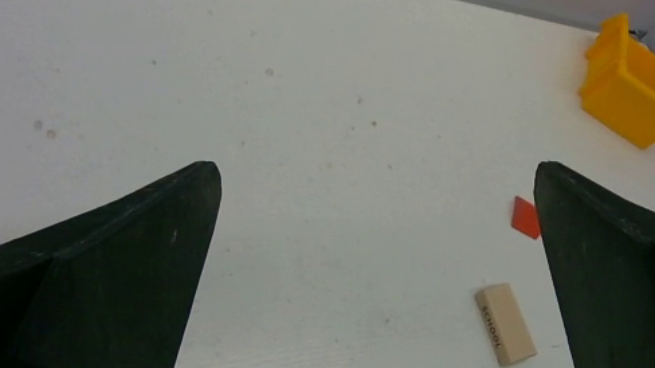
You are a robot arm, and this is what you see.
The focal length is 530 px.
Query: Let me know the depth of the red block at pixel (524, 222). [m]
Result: It's about 0.510 metres away.
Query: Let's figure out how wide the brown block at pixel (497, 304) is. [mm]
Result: About 31 millimetres.
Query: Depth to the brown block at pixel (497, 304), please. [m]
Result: It's 0.430 metres away.
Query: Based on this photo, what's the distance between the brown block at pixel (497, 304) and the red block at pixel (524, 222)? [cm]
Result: Around 10.3 centimetres, point to point.
